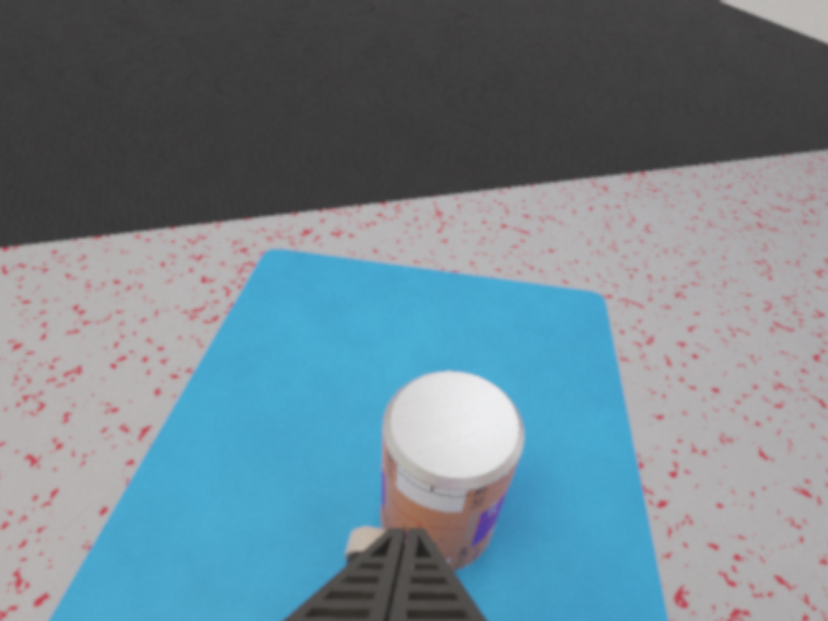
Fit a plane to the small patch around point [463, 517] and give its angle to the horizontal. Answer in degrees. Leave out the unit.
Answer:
90
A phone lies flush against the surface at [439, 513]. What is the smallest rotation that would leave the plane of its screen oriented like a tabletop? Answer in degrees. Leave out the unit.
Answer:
90
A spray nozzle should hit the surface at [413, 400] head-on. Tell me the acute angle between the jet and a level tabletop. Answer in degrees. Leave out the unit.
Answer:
89
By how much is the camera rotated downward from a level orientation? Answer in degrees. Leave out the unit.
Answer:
42
